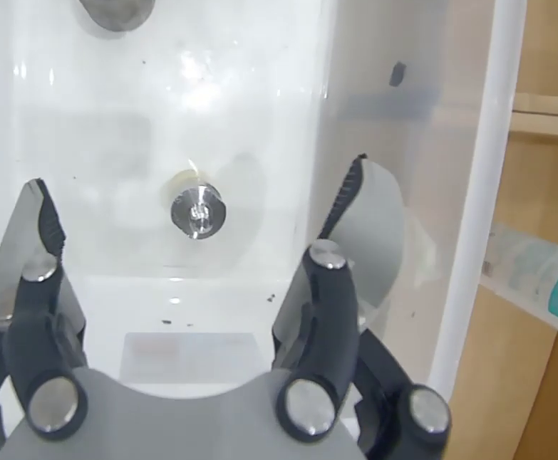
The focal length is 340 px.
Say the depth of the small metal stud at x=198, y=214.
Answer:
147 millimetres
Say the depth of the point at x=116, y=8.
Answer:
117 millimetres
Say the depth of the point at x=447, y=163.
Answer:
130 millimetres
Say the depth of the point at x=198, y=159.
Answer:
185 millimetres
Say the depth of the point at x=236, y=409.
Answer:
63 millimetres
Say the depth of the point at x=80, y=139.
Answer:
160 millimetres
